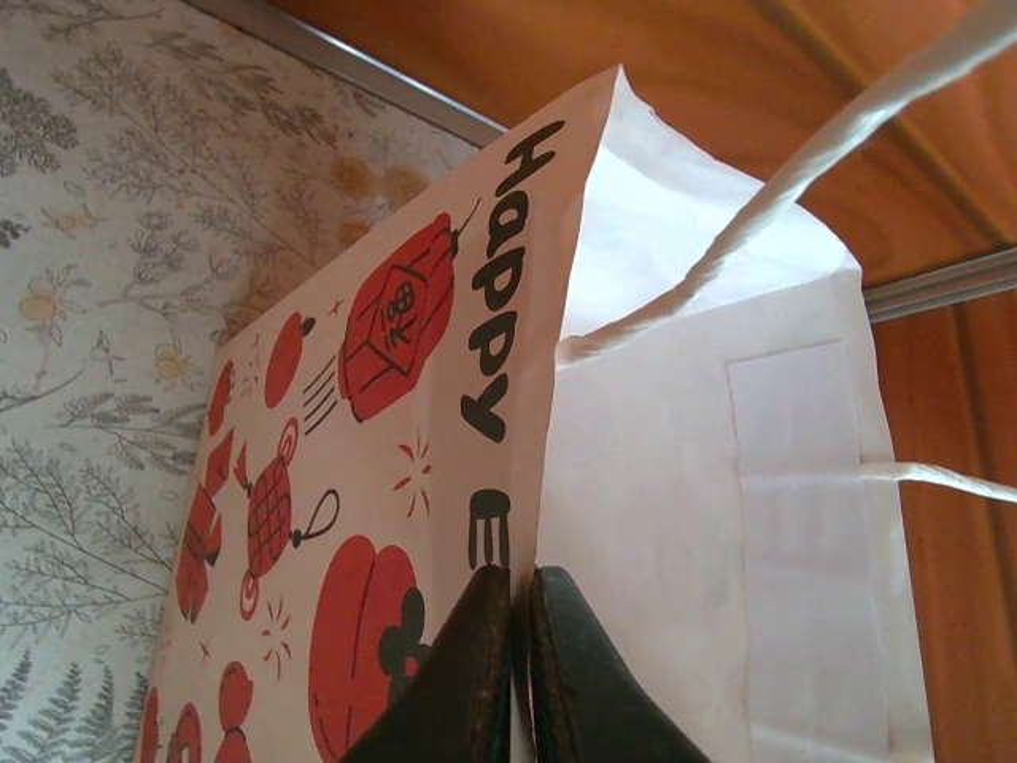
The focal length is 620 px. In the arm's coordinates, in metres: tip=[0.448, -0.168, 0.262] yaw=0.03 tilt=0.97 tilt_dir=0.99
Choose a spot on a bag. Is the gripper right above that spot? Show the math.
Bag: at (699, 525)
Spot straight below the gripper: (358, 583)
Gap right in the picture ≈ 0.142 m
Gap up in the picture ≈ 0.017 m
Picture right, in the arm's axes = (cos(yaw), sin(yaw)) = (cos(0.03), sin(0.03)) = (1.000, 0.030)
Picture up, in the arm's axes = (-sin(yaw), cos(yaw)) = (-0.030, 1.000)
Move = gap right × picture right + gap up × picture up = 0.142 × (1.000, 0.030) + 0.017 × (-0.030, 1.000) = (0.141, 0.021) m
Goal = tip + move = (0.448, -0.168) + (0.141, 0.021) = (0.589, -0.147) m
Distance to move = √(0.141² + 0.021²) = 0.143 m
Lined up (within 0.02 m)? 0.143 ≥ 0.02, so no
